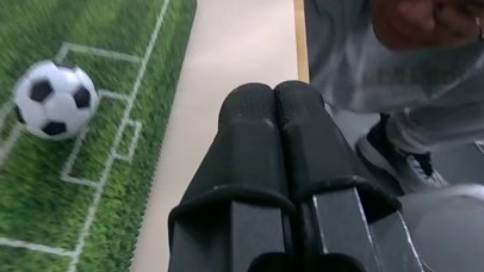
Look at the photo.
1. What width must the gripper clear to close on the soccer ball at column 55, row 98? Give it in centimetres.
Around 2 cm
